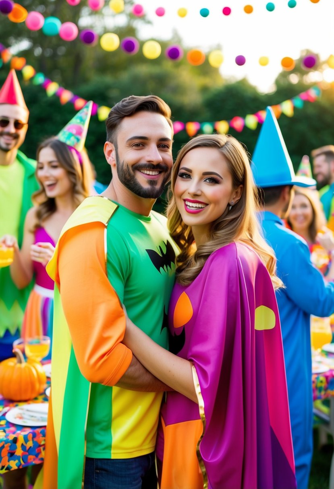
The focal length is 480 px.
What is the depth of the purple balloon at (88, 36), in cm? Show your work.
Endpoints: (79, 37), (97, 37)
Physical span ≈ 19.2 cm
Span in the image = 97 − 79 = 18 px
Distance from the camera = focal length × physical span ÷ span in the image = 480 × 19.2 ÷ 18 = 512.0 cm
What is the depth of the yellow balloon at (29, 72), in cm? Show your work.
Endpoints: (28, 64), (28, 80)
Physical span ≈ 20.5 cm
Span in the image = 80 − 64 = 16 px
Distance from the camera = focal length × physical span ÷ span in the image = 480 × 20.5 ÷ 16 = 615.0 cm
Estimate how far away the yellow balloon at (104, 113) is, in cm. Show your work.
Endpoints: (103, 105), (103, 121)
Physical span ≈ 21.8 cm
Span in the image = 121 − 105 = 16 px
Distance from the camera = focal length × physical span ÷ span in the image = 480 × 21.8 ÷ 16 = 654.0 cm
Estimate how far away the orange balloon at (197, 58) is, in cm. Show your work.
Endpoints: (186, 57), (205, 57)
Physical span ≈ 21.3 cm
Span in the image = 205 − 186 = 19 px
Distance from the camera = focal length × physical span ÷ span in the image = 480 × 21.3 ÷ 19 = 538.1 cm
